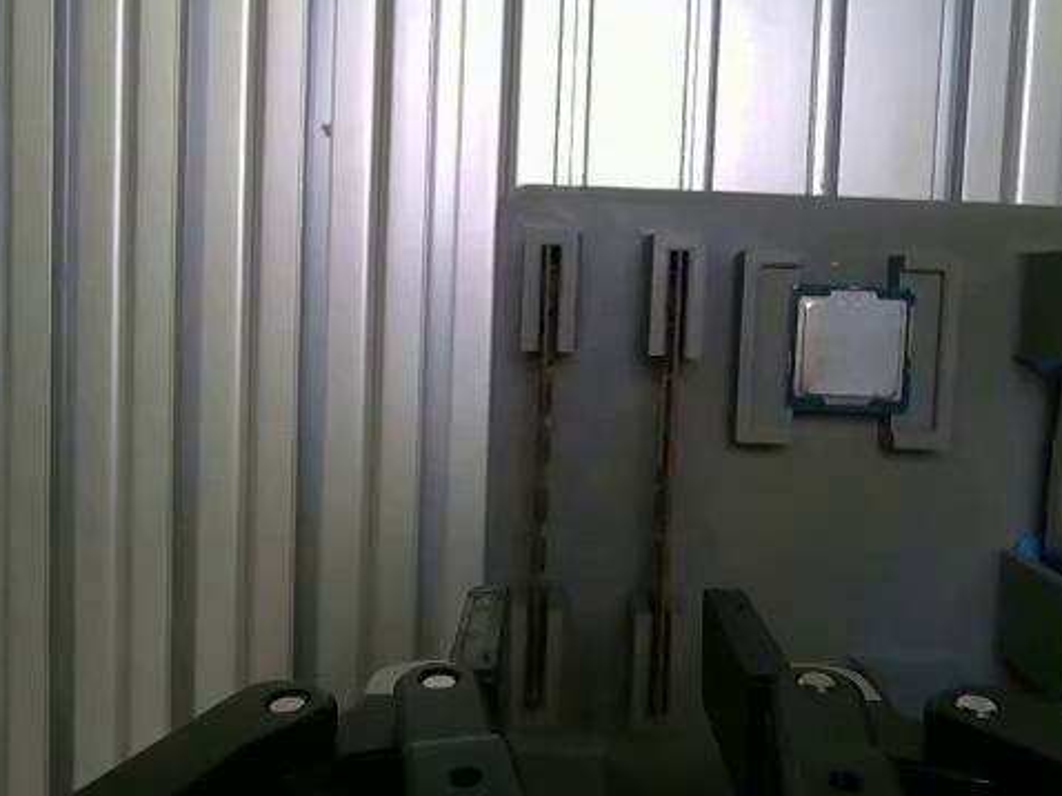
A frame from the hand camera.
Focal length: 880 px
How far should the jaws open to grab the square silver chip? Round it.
Around 3 cm.
